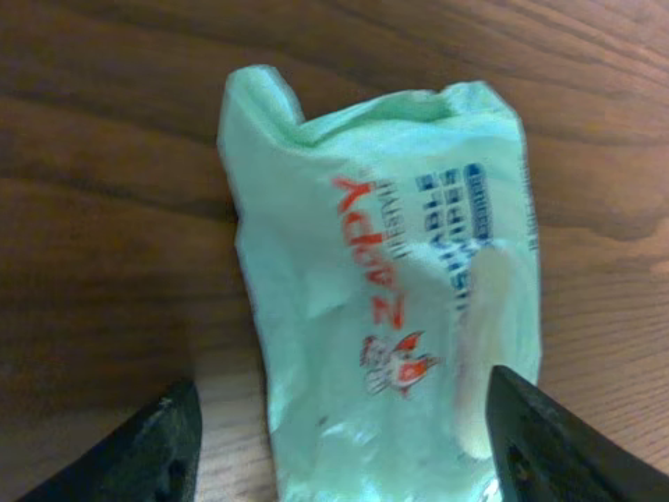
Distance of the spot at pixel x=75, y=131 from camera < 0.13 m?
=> yes
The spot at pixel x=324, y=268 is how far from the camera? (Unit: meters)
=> It's about 0.083 m away.
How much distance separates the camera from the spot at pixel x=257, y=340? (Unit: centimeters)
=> That's 10.7 cm.
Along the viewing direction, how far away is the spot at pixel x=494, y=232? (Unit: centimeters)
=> I'd estimate 8.8 cm.
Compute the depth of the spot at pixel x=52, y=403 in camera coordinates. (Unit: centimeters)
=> Roughly 8.7 cm.
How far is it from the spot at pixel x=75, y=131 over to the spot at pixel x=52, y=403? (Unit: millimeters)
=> Estimated: 53 mm.
